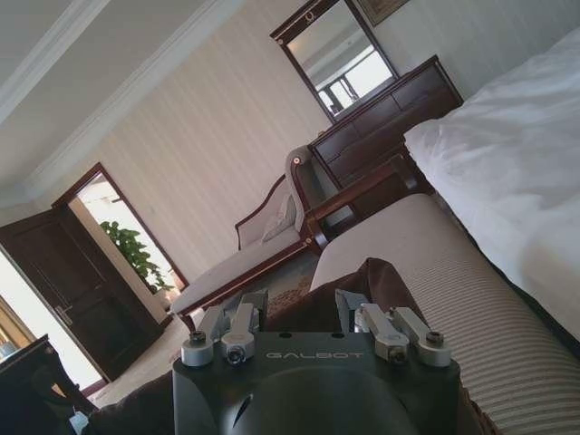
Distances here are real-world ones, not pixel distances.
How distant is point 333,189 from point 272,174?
25.28 inches

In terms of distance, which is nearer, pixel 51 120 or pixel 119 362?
pixel 51 120

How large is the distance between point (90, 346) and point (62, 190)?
5.888 feet

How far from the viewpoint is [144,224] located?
3961 mm

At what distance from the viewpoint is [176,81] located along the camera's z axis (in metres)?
3.476

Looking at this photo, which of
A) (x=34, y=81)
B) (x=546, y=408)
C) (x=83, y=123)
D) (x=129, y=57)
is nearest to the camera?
(x=546, y=408)

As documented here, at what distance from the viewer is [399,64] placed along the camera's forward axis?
305.0 centimetres

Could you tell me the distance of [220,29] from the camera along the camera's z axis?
10.720 feet

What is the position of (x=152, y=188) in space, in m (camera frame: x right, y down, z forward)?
(-1.434, -0.352, 3.819)

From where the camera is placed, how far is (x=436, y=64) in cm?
255.4

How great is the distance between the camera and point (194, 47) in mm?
3341

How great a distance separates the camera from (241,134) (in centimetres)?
347.9

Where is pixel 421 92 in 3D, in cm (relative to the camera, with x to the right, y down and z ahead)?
(101.1, -95.1, 262.3)

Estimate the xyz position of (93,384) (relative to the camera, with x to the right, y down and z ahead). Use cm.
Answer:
(-198.7, 169.9, 364.3)

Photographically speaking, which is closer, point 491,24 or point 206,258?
point 491,24

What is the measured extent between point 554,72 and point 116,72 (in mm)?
3473

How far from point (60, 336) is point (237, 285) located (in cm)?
203.8

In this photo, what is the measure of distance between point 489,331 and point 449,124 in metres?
0.686

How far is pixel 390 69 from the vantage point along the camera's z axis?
3017mm

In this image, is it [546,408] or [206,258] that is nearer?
[546,408]

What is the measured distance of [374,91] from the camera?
3108 millimetres

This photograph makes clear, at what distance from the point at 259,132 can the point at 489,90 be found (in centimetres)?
256.6

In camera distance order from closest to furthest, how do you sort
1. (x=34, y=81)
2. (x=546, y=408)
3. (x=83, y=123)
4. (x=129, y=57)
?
(x=546, y=408) < (x=34, y=81) < (x=129, y=57) < (x=83, y=123)
